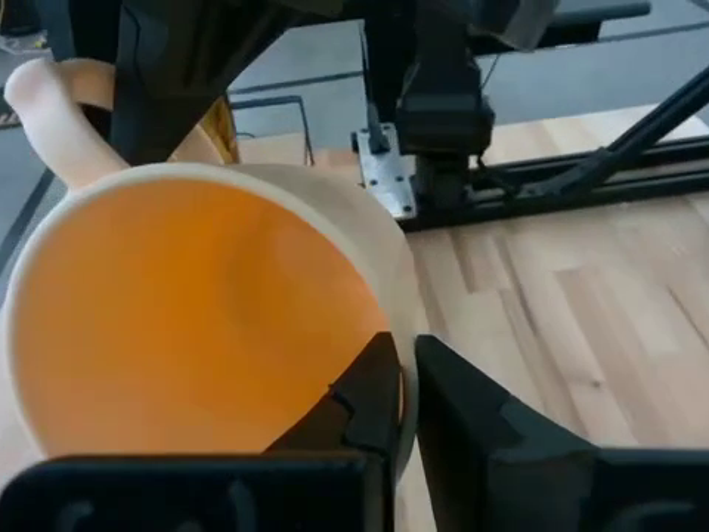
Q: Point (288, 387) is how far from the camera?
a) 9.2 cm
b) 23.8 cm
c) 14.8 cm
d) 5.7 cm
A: c)
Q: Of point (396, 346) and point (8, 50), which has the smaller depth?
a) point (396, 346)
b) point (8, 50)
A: a)
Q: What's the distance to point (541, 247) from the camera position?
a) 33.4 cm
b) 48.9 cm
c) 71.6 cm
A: b)
